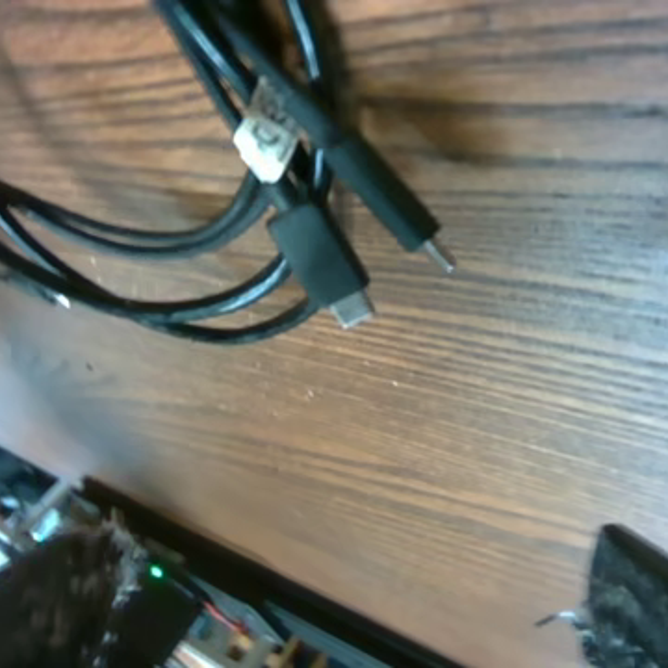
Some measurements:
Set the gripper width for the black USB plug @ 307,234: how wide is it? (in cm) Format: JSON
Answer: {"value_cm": 1.2}
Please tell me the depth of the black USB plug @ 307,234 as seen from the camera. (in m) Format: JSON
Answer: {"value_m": 0.119}
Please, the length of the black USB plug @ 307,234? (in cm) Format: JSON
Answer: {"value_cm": 2.7}
